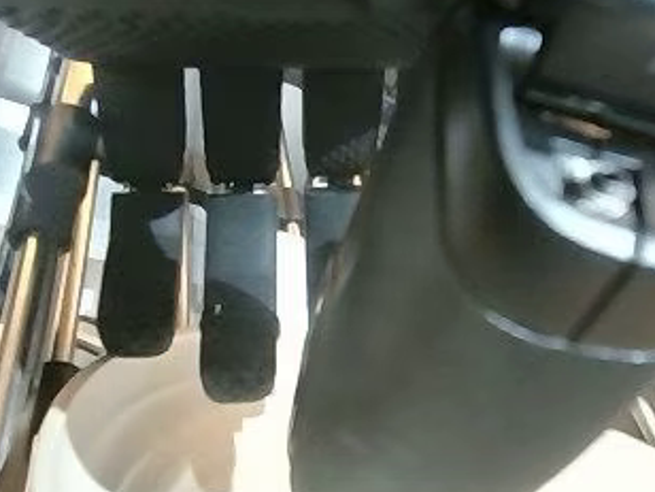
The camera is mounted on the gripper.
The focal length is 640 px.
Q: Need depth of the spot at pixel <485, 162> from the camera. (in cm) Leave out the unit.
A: 4.9
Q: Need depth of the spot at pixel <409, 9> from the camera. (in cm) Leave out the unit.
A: 5.9
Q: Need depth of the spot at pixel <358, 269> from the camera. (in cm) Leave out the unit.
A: 6.5
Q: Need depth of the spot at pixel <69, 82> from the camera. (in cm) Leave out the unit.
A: 15.5
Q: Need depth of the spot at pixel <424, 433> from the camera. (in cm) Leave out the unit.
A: 6.6
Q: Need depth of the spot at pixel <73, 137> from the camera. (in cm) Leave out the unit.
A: 13.0
